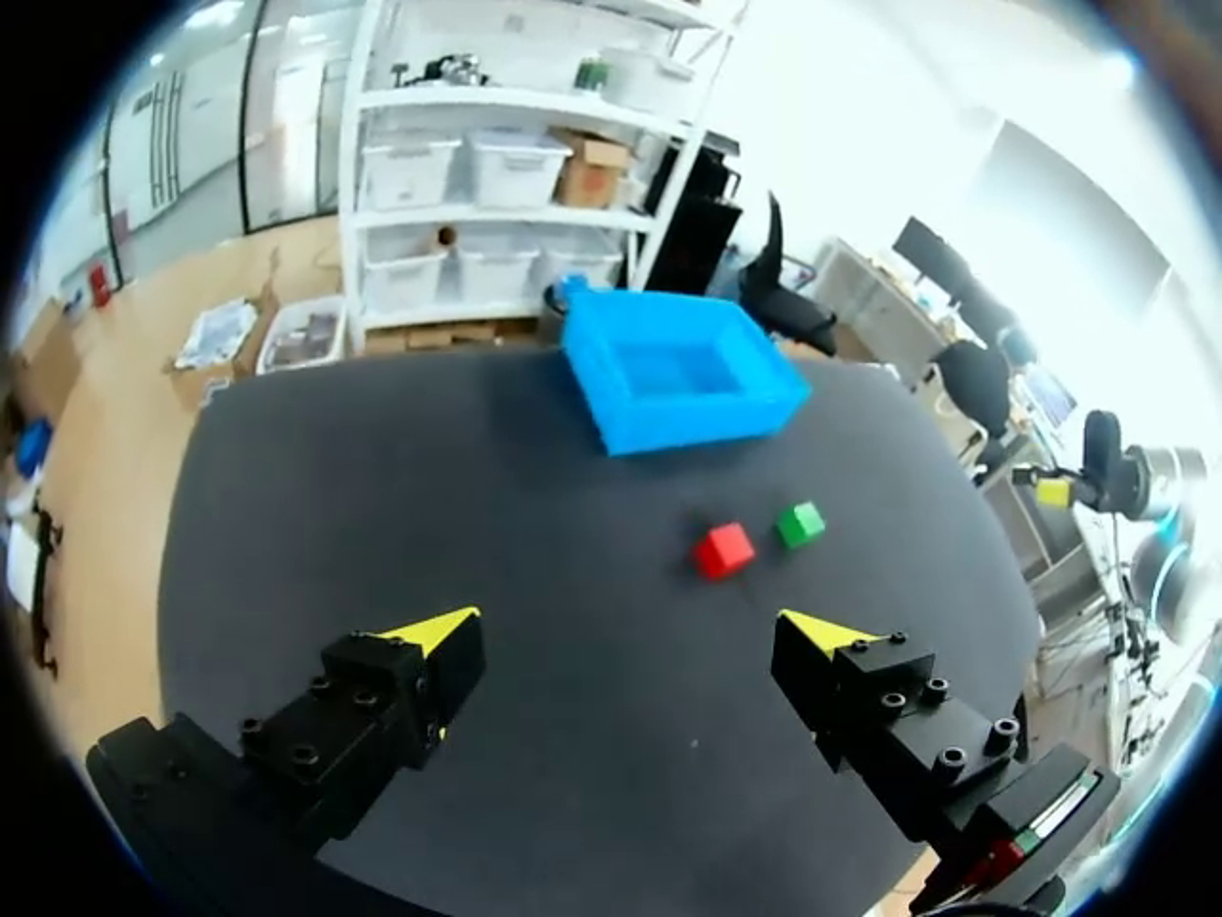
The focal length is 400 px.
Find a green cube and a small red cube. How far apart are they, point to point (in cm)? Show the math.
Green cube: pixel (799, 524), depth ≈ 34.4 cm
Small red cube: pixel (722, 553), depth ≈ 29.6 cm
Offset in the image plane ≈ 8.6 cm
Depth offset = 34.4 - 29.6 = 4.8 cm
Distance = √(offset in the image plane² + depth offset²) = √(8.6² + 4.8²) = 9.8 cm
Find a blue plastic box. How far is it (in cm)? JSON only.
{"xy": [676, 371], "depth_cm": 46.1}
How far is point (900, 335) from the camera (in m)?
2.388
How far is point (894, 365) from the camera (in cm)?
248.9
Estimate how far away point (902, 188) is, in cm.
187.1
